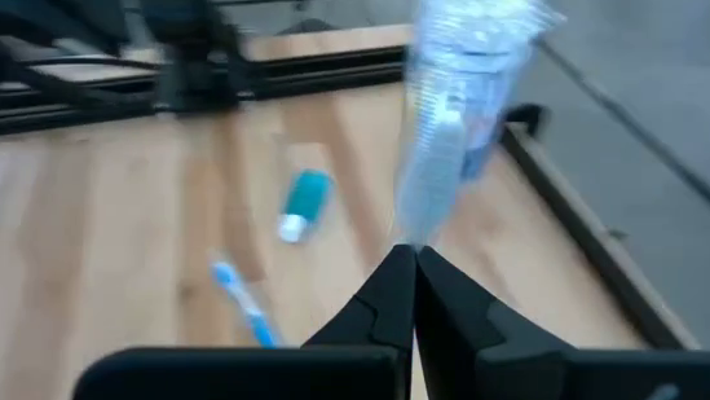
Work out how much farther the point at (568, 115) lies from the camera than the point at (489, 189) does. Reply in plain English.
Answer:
The point at (568, 115) is farther by 1.553 m.
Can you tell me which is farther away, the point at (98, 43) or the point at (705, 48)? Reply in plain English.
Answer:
The point at (705, 48), it's more distant.
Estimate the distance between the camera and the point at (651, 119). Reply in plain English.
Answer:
Depth: 2.040 m.
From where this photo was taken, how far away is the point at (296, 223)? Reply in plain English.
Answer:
0.436 m, roughly.
